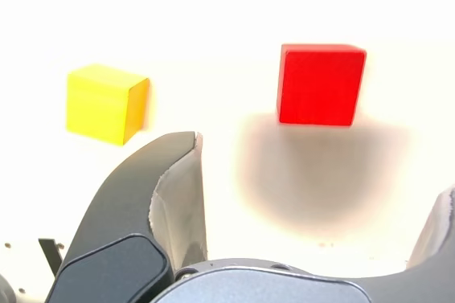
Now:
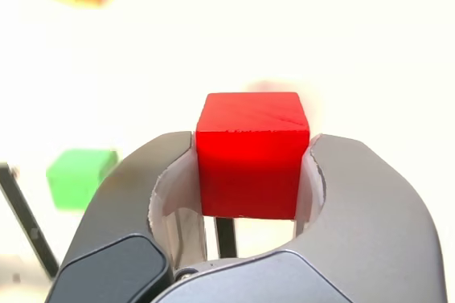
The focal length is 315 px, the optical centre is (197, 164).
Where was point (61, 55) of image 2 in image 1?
[103, 162]
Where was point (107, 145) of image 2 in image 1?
hidden
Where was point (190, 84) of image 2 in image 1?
[210, 191]
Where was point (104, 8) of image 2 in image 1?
[140, 132]
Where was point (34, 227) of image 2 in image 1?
hidden
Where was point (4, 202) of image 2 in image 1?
[47, 267]
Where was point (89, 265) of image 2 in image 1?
on the gripper
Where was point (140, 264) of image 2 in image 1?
on the gripper
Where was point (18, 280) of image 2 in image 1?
out of view
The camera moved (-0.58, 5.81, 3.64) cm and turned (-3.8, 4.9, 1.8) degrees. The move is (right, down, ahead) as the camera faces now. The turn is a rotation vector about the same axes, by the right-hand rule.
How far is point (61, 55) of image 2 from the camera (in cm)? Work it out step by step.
Same point in image 1: (103, 162)
Lens distortion: small
Without the rotation = (103, 162) rotated by (3.8, -4.9, -1.8) degrees = (72, 144)
Shift in y = 144 − 55 = 89 px
Pixels from centre = 144 − 164 = -20 px
Depth = (focal length × move down − pixels from centre × move ahead) / shift = (315 × 5.81 − (-20) × 3.64) / 89 = (1830.15 − (-72.8)) / 89 = 1902.95 / 89 = 21.4 cm
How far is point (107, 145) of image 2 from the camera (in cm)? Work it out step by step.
Same point in image 1: hidden, so can't triangulate
Depth by eye ≈ 24.6 cm
